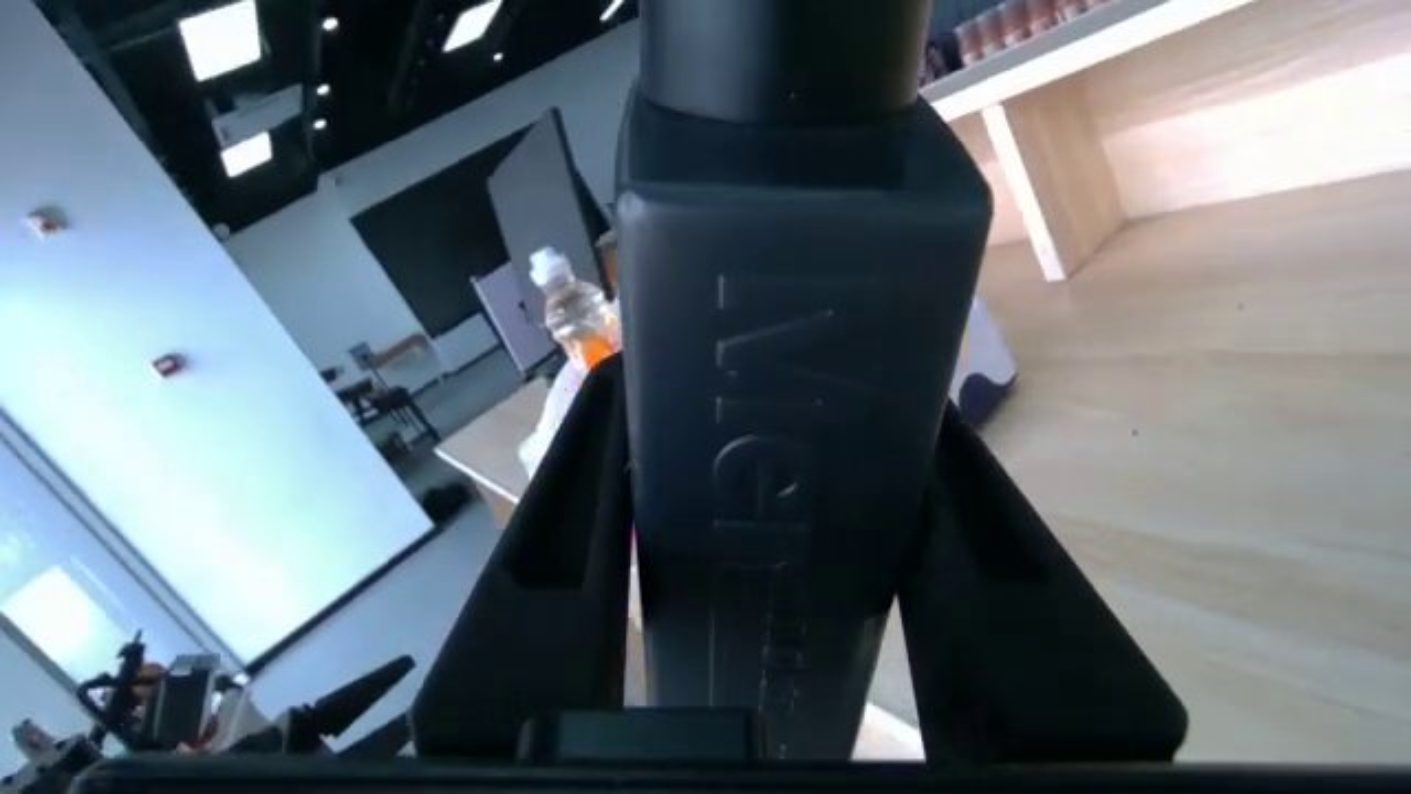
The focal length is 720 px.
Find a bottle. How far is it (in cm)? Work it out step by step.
Location: (580, 318)
Edges: (546, 322), (597, 287)
Size in pixels = √((597 − 546)² + (322 − 287)²) = 62 px
Actual size ≈ 6.4 cm
Depth = focal length × actual size ÷ size in pixels = 720 × 6.4 ÷ 62 = 74.3 cm
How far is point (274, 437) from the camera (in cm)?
361.8
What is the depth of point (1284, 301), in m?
0.430
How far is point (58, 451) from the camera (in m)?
3.304
